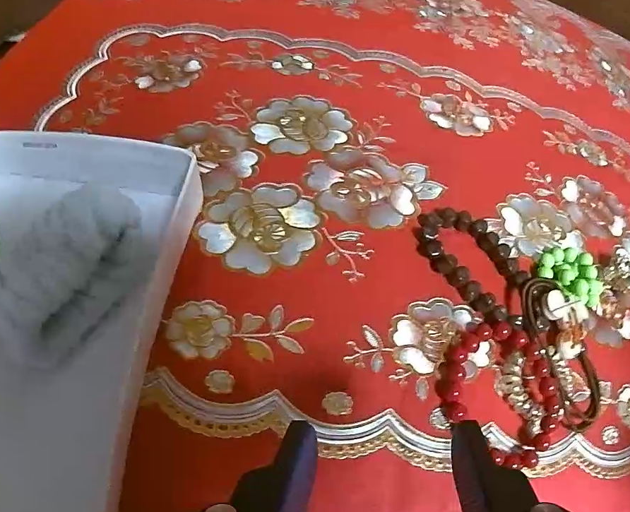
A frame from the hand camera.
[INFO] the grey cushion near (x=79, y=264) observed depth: 164mm
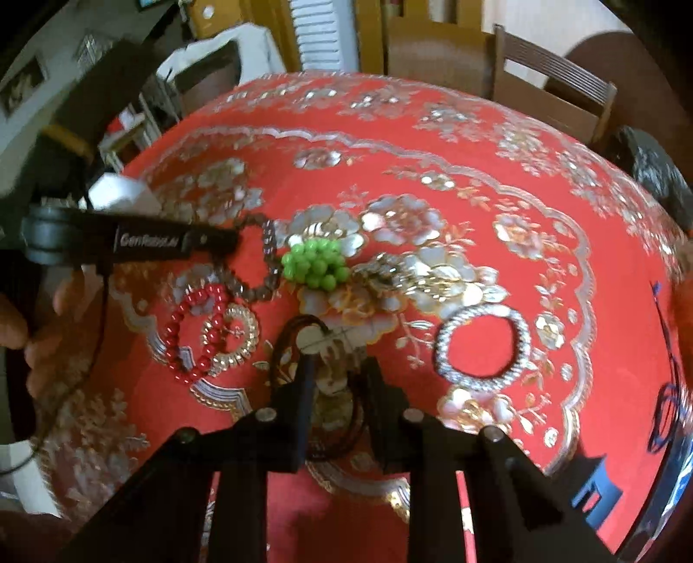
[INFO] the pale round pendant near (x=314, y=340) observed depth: 146mm
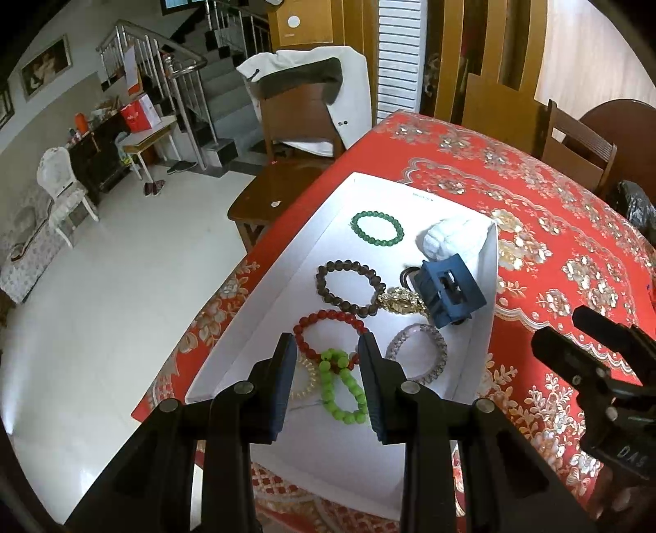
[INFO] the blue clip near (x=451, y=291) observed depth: 219mm
